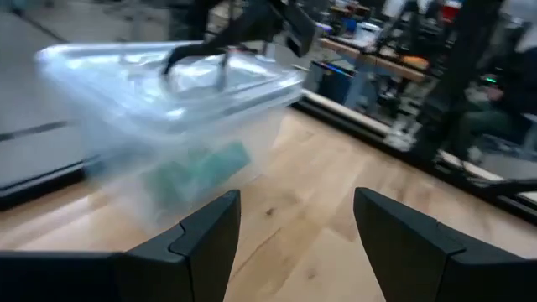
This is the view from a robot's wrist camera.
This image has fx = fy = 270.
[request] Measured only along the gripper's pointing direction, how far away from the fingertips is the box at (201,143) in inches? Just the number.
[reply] 5.4
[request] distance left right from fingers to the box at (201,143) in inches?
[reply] left 2.9
